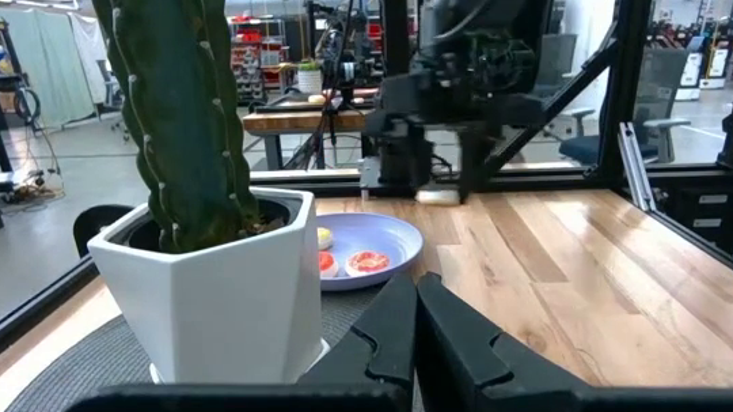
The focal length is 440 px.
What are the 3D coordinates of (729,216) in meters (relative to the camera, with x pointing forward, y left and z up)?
(0.765, -0.655, -0.019)

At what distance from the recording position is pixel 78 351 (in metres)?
0.37

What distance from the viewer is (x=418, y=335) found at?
8.0 cm

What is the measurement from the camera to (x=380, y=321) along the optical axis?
0.08m

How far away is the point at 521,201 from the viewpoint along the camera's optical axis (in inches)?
26.96

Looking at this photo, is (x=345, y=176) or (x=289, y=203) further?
(x=345, y=176)

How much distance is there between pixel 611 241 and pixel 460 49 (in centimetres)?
32.6

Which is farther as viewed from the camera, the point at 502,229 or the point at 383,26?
the point at 383,26

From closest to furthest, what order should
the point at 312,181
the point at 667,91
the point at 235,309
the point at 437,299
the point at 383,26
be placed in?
the point at 437,299 → the point at 235,309 → the point at 383,26 → the point at 312,181 → the point at 667,91

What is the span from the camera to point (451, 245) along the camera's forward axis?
0.55 m

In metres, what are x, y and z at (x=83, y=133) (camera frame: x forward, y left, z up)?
(4.422, 2.798, 0.708)

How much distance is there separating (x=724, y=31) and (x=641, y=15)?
395.5 centimetres

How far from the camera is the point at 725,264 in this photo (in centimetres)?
47.2

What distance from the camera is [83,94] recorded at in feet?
13.99

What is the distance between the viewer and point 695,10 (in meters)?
3.54

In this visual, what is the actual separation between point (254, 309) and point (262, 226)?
0.07 metres

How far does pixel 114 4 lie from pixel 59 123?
4701 mm

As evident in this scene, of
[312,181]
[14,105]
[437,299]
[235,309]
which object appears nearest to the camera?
[437,299]

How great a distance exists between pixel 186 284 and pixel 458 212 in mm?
475

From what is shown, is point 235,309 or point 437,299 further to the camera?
point 235,309

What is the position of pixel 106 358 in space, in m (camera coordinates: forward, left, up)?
(0.361, 0.214, -0.125)

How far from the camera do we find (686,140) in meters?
2.51

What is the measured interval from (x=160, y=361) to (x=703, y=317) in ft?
1.46
